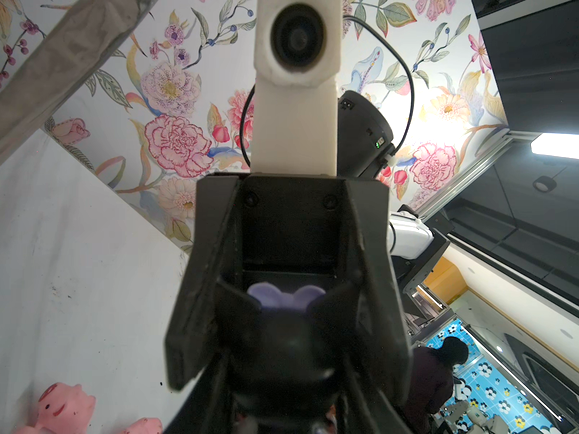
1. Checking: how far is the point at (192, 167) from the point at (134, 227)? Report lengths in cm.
19.2
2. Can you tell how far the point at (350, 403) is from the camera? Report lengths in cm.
7.4
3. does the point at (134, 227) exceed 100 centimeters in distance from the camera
no
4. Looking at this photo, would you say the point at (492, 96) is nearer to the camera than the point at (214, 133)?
no
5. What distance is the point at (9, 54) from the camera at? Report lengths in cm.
46.5
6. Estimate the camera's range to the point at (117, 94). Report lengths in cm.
52.5
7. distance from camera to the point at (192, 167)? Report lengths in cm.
61.1
